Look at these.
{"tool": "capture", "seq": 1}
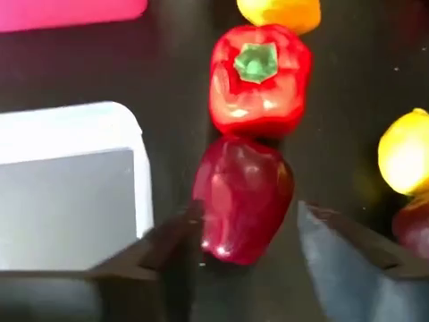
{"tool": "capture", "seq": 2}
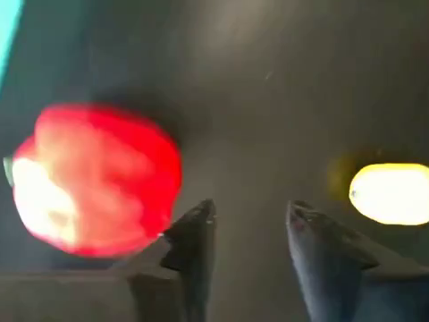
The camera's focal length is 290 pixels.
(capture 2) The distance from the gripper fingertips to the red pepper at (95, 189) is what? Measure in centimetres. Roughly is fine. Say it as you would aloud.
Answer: Eight centimetres.
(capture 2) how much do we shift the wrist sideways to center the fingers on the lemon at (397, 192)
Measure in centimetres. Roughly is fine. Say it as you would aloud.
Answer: Right eleven centimetres.
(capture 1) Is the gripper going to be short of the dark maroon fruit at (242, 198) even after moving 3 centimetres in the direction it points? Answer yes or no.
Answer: Yes.
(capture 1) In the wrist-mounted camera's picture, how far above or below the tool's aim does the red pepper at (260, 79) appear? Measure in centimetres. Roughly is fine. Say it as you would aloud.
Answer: Up four centimetres.
